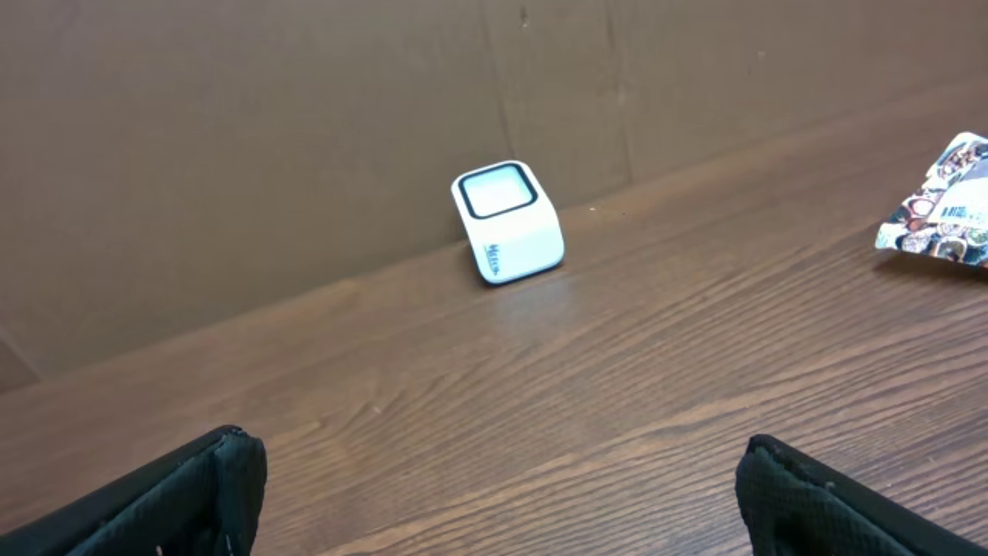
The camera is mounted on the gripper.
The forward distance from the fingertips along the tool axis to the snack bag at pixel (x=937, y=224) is 10.5 inches.
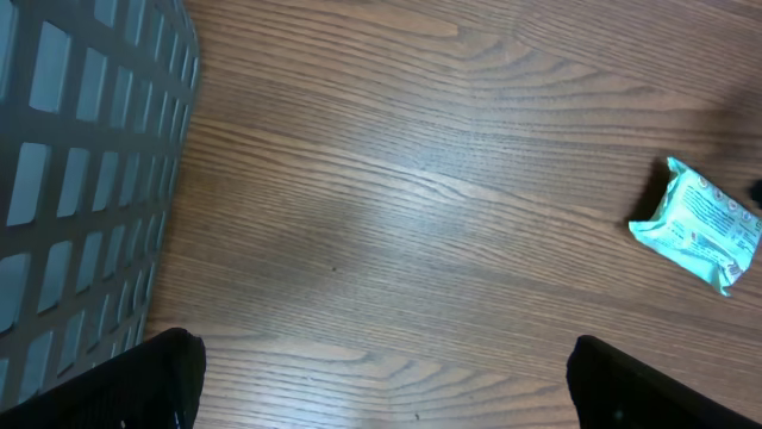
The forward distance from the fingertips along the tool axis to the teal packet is 8.8 inches.
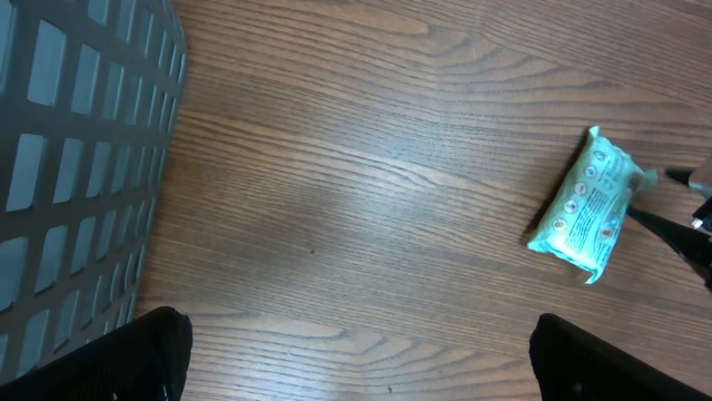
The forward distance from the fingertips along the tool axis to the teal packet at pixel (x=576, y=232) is 8.1 inches.
